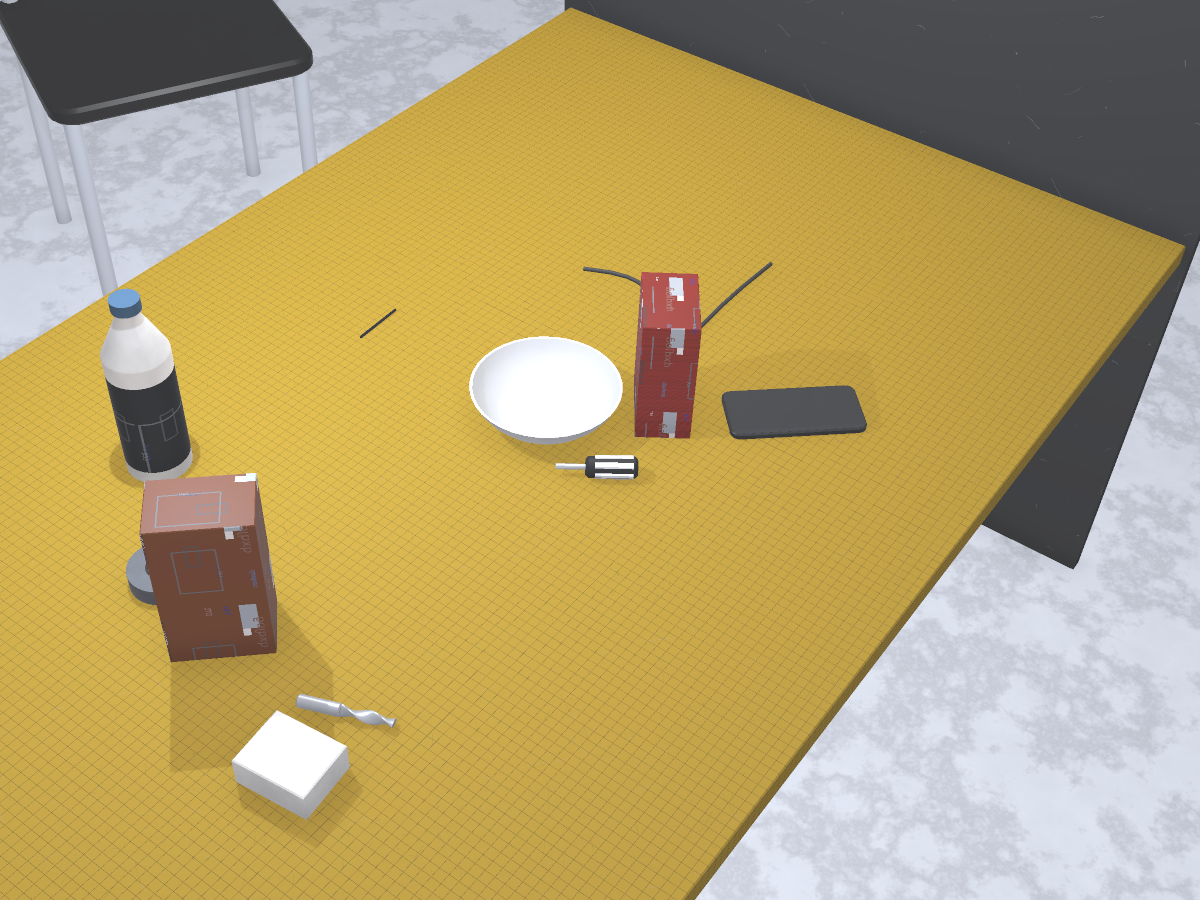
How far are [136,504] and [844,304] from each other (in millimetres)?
856

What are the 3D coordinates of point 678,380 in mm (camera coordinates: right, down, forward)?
(83, -73, 1616)

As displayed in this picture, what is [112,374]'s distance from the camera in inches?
58.97

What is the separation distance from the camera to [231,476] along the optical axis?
136.1 centimetres

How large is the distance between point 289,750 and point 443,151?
99.8cm

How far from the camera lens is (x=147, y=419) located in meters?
1.534

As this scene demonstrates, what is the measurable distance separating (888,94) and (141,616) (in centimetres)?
124.3

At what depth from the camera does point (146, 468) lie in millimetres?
1581

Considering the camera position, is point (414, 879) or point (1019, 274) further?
point (1019, 274)

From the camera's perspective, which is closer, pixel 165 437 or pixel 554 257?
pixel 165 437

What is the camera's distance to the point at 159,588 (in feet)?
4.449

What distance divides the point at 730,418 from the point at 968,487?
0.266 metres

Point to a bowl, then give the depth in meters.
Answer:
(545, 389), 1.719 meters

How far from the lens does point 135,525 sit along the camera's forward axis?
1.551 m

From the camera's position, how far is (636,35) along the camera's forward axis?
231.6cm

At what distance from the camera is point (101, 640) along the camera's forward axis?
1443 millimetres

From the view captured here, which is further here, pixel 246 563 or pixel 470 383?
pixel 470 383

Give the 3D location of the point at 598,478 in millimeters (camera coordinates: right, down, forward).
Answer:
(-2, 30, 1622)
